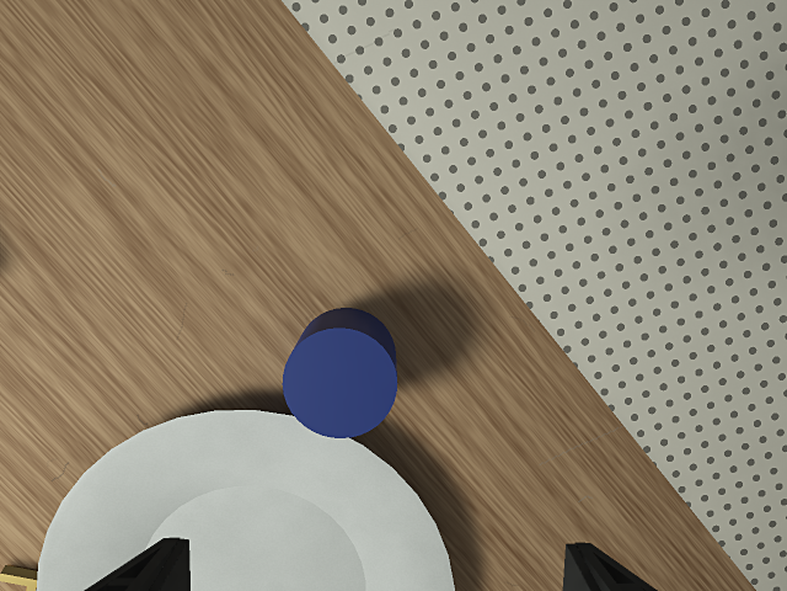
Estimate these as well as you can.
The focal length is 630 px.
the spot at <750, 246> horizontal offset from tool tip: right by 15.8 cm
the cylinder near <342, 373> horizontal offset from tool tip: left by 1.5 cm
the spot at <583, 224> horizontal offset from tool tip: right by 8.6 cm
the spot at <57, 122> horizontal offset from tool tip: left by 13.2 cm
fingers to the cylinder near <342, 373> forward along the gripper's pointing direction: 11.3 cm
the spot at <583, 224> forward distance from tips along the approach axis: 15.0 cm
depth reading for the spot at <750, 246>: 26.8 cm
